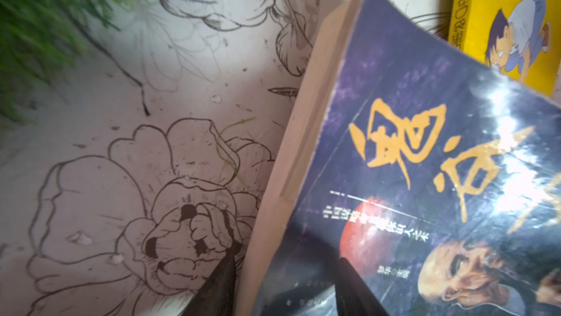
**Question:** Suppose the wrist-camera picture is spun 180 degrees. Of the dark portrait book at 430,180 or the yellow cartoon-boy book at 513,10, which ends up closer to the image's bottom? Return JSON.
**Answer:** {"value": "the yellow cartoon-boy book"}

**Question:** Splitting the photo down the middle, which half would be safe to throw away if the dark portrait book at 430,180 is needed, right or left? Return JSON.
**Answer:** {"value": "left"}

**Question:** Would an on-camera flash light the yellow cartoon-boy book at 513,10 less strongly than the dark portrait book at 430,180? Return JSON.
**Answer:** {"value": "yes"}

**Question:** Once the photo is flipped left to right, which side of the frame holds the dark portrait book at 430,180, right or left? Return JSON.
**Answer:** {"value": "left"}

